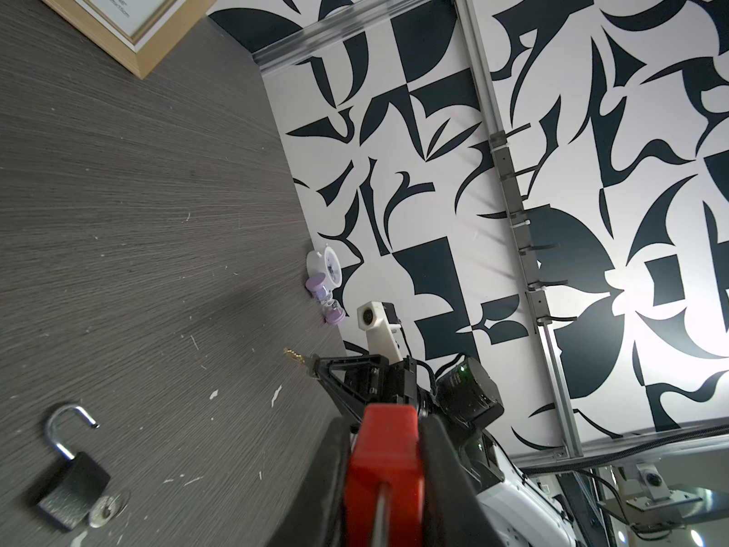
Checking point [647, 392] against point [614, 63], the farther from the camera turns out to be point [647, 392].
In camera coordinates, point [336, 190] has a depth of 72.4 cm.
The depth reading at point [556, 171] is 61.4 cm.
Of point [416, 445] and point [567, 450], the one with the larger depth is point [567, 450].
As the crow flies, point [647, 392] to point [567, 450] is 21.2 cm.
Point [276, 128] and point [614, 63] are 69.2 cm apart.
